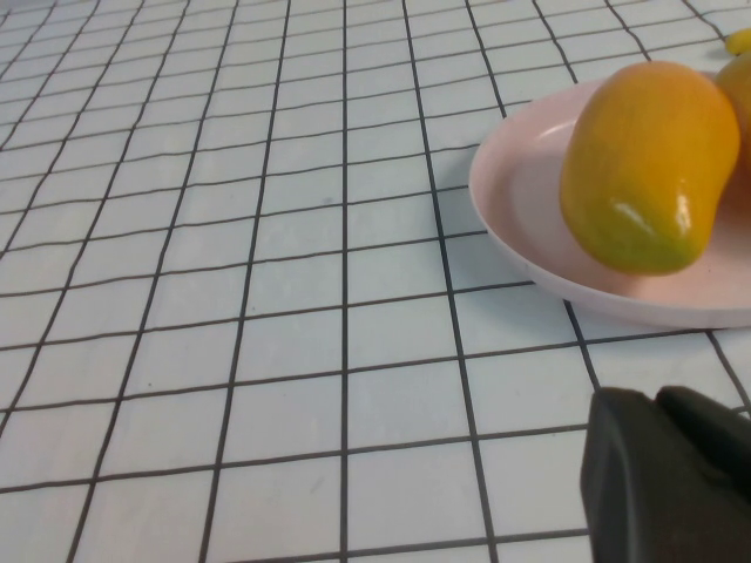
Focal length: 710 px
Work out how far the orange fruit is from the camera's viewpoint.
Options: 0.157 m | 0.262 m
0.262 m
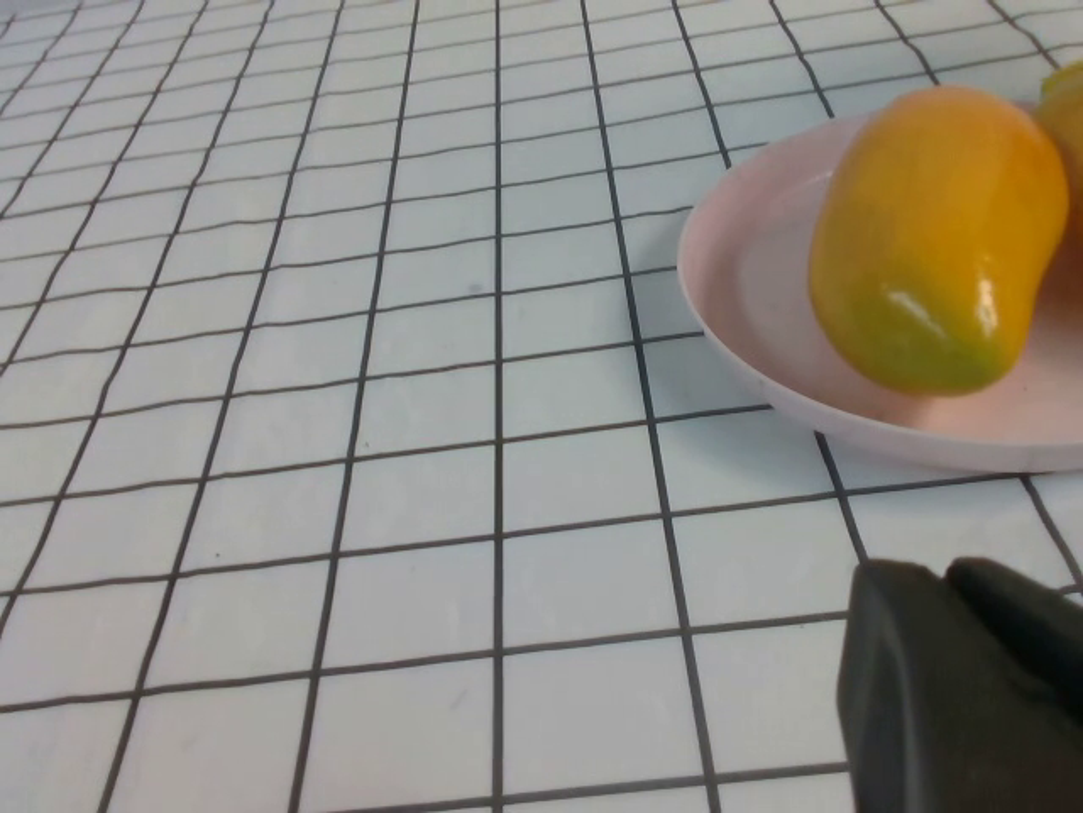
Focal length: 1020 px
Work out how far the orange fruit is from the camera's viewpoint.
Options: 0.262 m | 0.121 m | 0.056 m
0.262 m
